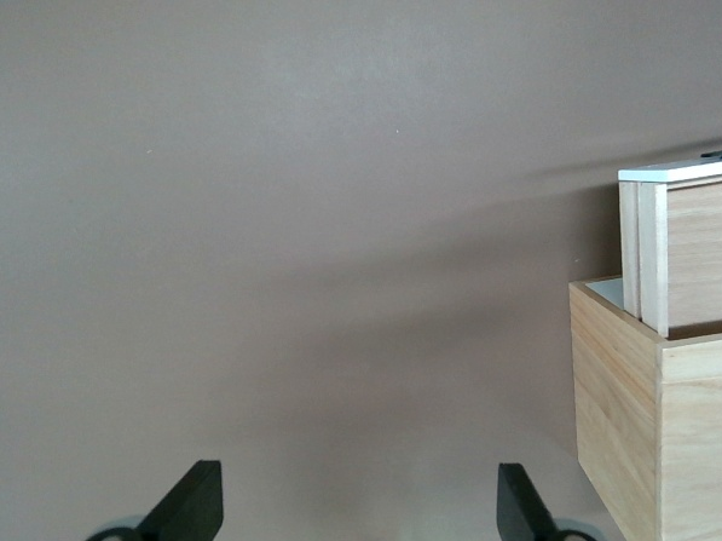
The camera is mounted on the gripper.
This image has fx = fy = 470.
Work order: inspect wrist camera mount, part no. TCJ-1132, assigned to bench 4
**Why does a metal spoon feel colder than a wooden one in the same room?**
Metal conducts heat away from your hand faster than wood does.

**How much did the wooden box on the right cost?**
Can't tell from the photo.

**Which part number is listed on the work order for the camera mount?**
The part number listed is TCJ-1132.

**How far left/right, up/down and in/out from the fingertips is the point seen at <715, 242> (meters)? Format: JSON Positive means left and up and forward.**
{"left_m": -0.30, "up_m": 0.09, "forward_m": 0.26}

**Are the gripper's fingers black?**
Yes, they're black.

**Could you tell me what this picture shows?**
Two black gripper fingers reach in from the bottom edge in front of a plain grey-brown surface, with pale wooden box-like pieces on the right.

